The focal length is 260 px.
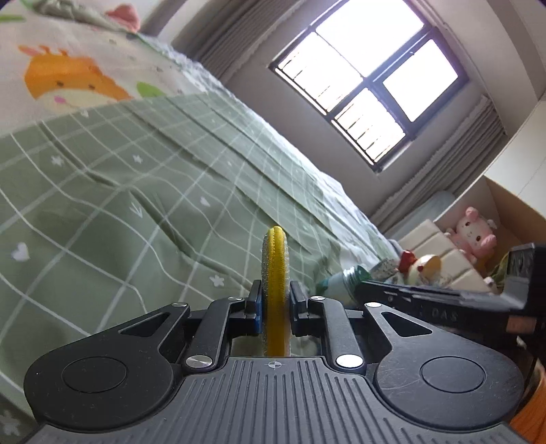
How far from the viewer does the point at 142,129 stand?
0.311m

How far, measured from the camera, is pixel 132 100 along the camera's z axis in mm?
347

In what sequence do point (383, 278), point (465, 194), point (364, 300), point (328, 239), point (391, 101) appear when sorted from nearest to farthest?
point (364, 300)
point (383, 278)
point (328, 239)
point (465, 194)
point (391, 101)

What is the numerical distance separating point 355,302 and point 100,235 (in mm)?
294

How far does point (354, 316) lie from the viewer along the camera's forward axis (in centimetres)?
9.2

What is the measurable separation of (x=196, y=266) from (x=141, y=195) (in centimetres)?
8.3

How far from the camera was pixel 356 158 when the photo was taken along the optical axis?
2169 mm

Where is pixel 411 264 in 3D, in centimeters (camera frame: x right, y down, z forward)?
(63.1, 17.7, 105.2)

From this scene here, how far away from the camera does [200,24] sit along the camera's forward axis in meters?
1.446

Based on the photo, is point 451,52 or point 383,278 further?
point 451,52

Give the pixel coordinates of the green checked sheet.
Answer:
[136, 191]

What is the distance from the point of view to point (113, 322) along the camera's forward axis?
115 millimetres

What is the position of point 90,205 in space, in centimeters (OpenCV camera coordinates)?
(-14.1, -1.5, 15.8)

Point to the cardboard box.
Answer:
(512, 211)

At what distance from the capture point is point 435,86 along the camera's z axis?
1.842 m

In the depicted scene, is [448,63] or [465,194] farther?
[448,63]

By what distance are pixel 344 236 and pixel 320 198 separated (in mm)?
165

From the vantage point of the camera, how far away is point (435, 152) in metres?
2.056

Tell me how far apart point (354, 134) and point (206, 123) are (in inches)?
74.98

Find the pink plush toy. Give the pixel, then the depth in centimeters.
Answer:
(472, 234), 134.4 centimeters
